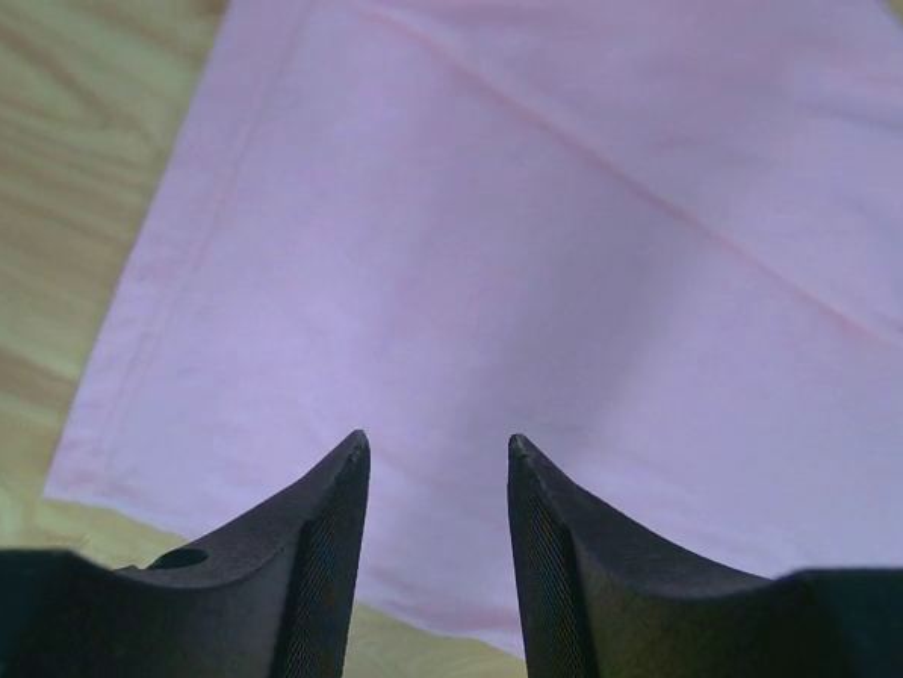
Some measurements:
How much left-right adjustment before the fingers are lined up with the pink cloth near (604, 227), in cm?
That's 6.8 centimetres to the right.
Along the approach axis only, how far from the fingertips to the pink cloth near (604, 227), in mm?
About 122 millimetres along the axis.
